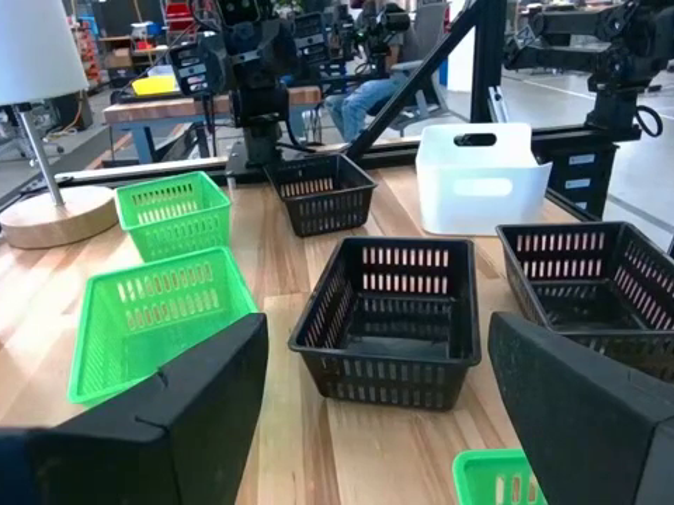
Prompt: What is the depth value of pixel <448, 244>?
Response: About 39.2 centimetres

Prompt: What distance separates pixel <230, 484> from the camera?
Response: About 8.0 centimetres

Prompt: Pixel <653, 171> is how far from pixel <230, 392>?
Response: About 314.5 centimetres

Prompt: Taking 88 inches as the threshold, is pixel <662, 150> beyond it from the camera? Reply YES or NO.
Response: YES

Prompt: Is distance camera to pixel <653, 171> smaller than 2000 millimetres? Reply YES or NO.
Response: NO

